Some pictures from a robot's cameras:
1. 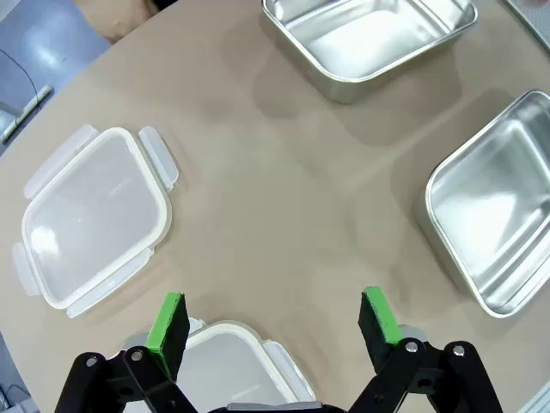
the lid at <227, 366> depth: 24 cm
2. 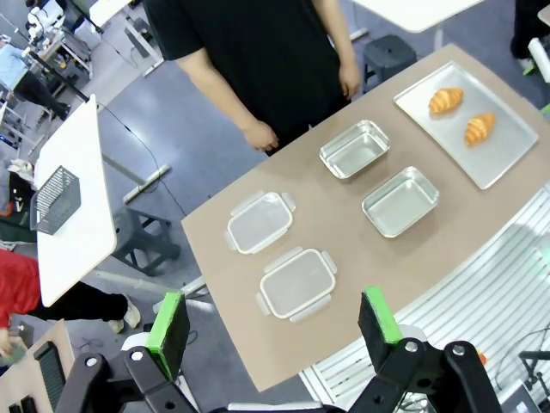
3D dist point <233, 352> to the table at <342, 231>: 123 cm
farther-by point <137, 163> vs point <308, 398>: 108 cm
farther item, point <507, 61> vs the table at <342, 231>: point <507, 61>
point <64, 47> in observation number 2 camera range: 322 cm
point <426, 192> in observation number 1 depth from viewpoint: 19 cm
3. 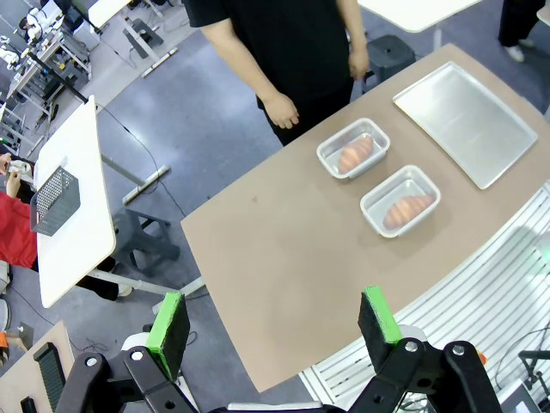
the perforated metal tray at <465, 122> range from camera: 81 cm
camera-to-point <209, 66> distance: 272 cm
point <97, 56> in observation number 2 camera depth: 390 cm
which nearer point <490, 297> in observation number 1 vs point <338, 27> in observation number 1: point <490, 297> in observation number 1
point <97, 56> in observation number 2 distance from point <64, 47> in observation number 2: 71 cm
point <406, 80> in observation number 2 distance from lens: 93 cm
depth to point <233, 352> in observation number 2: 169 cm
